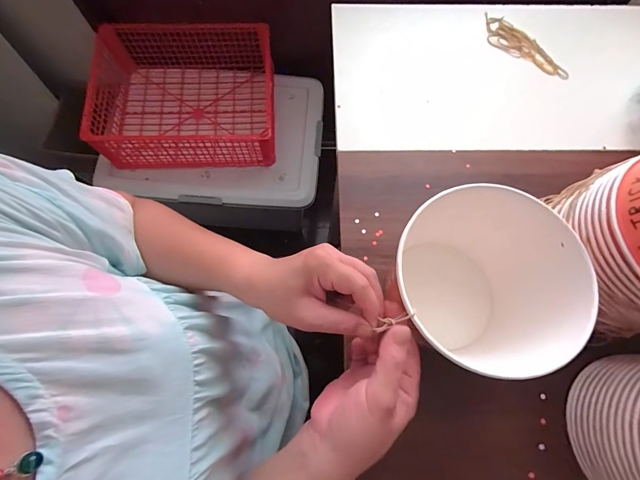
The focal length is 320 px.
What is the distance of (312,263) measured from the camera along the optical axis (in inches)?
10.20

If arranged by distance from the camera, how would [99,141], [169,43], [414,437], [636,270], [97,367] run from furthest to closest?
[169,43]
[99,141]
[414,437]
[636,270]
[97,367]

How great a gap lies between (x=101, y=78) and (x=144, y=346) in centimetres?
91.2

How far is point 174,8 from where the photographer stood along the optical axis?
761mm

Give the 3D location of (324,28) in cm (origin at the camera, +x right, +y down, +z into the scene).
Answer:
(1.3, -57.3, 86.4)

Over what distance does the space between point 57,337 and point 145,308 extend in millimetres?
60

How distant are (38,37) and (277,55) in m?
0.592

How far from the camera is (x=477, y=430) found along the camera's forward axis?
350 millimetres

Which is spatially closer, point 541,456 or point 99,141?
point 541,456

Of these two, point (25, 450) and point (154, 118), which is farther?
point (154, 118)

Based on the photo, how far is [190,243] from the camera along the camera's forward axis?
1.082 ft

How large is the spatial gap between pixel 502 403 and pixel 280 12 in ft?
3.009

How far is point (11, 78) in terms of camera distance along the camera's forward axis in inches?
32.36

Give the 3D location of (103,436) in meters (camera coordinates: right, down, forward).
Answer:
(-0.139, 0.126, 0.205)

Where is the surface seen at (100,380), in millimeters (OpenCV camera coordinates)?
(-145, 92, 211)

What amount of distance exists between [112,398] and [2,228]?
12.6 cm

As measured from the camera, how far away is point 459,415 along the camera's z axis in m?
0.351

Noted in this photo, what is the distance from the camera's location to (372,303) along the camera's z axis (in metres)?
0.259

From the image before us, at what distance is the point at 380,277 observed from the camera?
39.4cm

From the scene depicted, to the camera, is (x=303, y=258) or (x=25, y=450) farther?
(x=303, y=258)

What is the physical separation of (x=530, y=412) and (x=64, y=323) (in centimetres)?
44.9

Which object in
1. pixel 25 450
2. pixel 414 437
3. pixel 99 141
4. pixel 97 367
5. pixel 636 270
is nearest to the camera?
pixel 25 450

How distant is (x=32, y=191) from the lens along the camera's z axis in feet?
0.735
